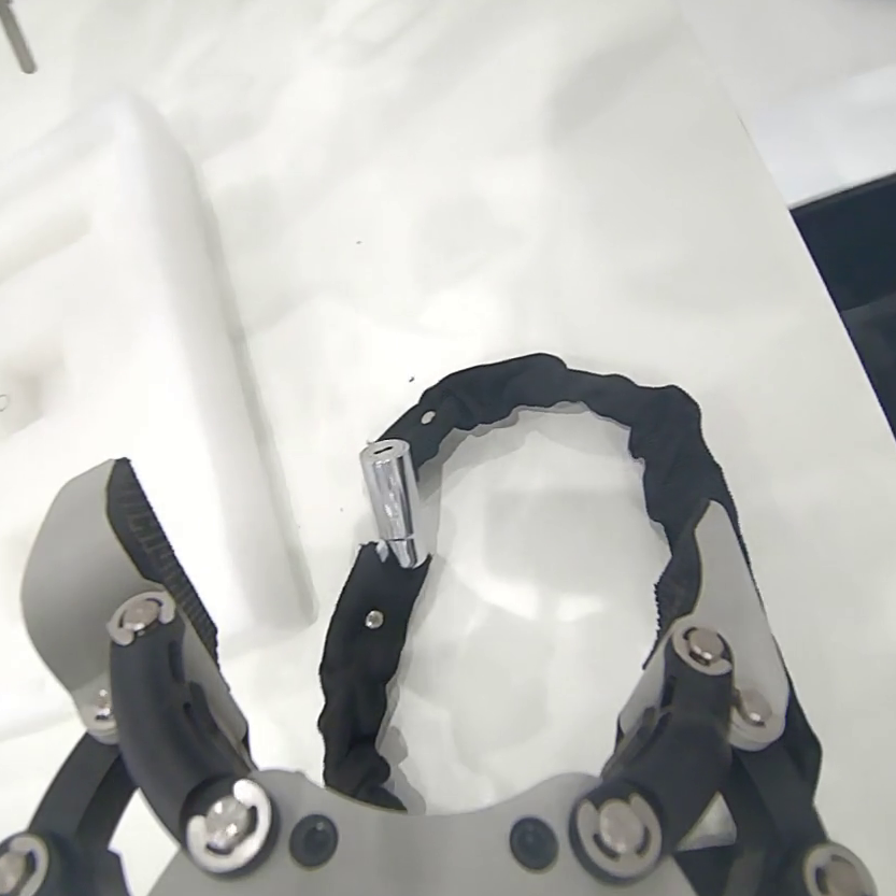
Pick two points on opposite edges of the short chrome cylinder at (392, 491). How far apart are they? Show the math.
Actual size ≈ 5.0 cm
Edge pixels: (382, 440), (408, 568)
Size in the image = √((408 − 382)² + (568 − 440)²) = 131 px
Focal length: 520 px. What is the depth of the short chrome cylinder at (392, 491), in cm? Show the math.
Distance from the camera = focal length × actual size / size in the image = 520 × 5.0 / 131 = 19.8 cm
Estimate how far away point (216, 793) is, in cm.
6.4
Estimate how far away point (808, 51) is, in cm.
80.9
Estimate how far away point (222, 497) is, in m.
0.204
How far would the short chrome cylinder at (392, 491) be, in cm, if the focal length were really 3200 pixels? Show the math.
Distance from the camera = focal length × actual size / size in the image = 3200 × 5.0 / 131 = 122.1 cm
